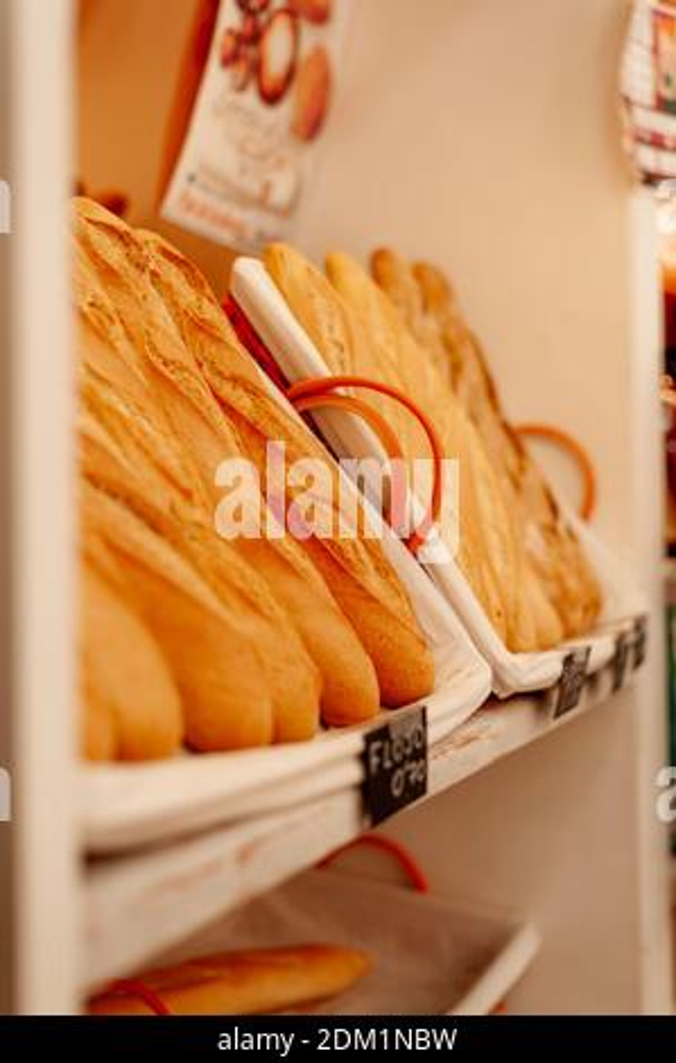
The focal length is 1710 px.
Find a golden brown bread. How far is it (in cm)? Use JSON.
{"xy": [211, 451], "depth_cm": 110.9}
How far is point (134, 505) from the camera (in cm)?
97.5
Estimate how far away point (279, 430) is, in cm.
119.7
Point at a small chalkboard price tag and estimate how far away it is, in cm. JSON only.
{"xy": [396, 765], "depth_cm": 106.0}
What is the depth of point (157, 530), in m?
0.985
